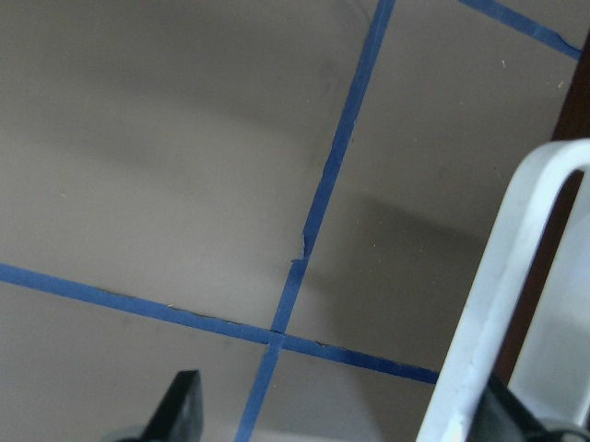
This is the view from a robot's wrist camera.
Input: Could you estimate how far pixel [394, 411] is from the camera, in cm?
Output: 30.4 cm
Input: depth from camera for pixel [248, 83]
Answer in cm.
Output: 25.1 cm
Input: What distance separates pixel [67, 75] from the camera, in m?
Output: 0.233 m
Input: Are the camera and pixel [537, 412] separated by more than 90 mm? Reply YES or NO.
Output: YES
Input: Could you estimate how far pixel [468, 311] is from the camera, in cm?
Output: 15.1 cm
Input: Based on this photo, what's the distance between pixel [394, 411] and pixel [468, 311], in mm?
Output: 186 mm
